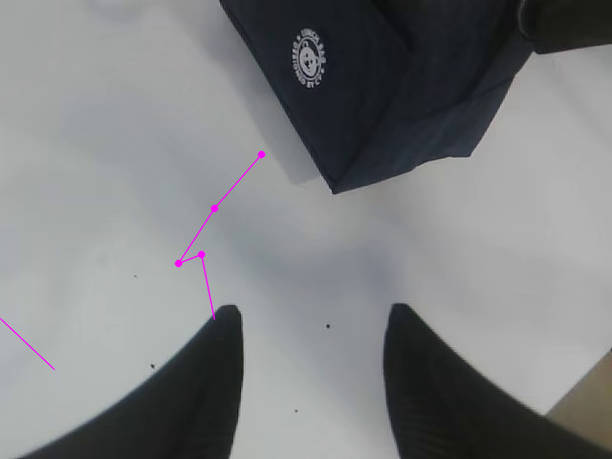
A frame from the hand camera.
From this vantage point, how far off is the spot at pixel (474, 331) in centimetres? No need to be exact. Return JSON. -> {"result_cm": 34}
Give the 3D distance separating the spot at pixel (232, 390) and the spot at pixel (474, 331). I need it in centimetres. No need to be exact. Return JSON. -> {"result_cm": 27}
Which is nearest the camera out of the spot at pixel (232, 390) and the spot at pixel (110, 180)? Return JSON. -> {"result": "spot at pixel (232, 390)"}
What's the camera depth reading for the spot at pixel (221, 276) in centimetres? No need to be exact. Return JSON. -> {"result_cm": 33}
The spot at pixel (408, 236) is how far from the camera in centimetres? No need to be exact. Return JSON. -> {"result_cm": 35}
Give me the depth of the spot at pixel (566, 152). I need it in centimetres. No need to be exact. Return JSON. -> {"result_cm": 40}
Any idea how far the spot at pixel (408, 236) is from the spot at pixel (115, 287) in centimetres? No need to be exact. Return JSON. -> {"result_cm": 21}
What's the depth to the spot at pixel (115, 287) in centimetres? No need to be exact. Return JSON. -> {"result_cm": 32}
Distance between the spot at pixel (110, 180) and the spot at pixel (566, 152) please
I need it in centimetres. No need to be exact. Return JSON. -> {"result_cm": 36}
